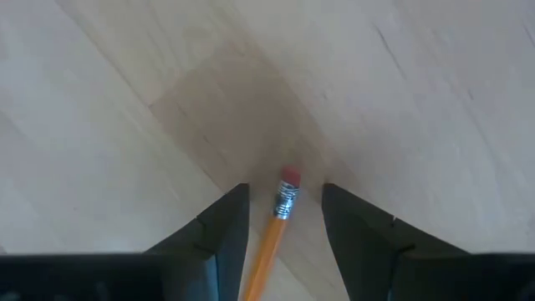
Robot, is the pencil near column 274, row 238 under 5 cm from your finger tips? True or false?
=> True
